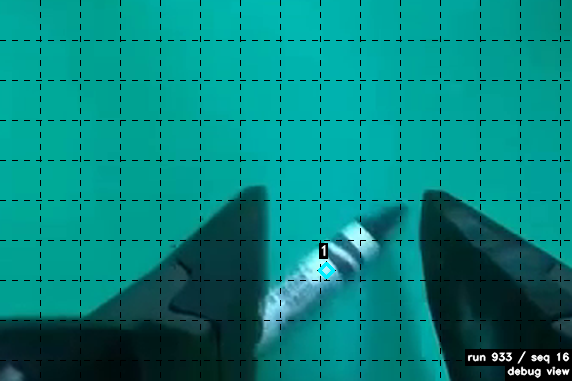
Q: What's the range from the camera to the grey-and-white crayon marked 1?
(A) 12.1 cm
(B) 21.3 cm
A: (A)
